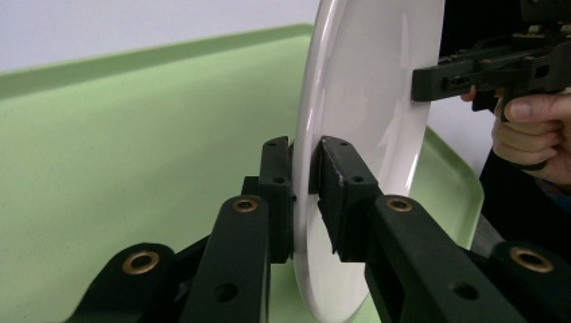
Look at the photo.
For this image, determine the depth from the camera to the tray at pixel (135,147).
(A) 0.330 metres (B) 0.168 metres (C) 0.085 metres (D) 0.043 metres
B
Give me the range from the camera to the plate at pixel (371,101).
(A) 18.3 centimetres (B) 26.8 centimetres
A
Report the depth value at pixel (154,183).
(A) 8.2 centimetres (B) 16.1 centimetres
B
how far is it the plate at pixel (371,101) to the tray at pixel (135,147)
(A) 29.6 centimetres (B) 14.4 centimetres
B
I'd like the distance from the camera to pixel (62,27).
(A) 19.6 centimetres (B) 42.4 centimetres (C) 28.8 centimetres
A
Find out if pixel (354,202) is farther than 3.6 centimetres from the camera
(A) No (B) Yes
B
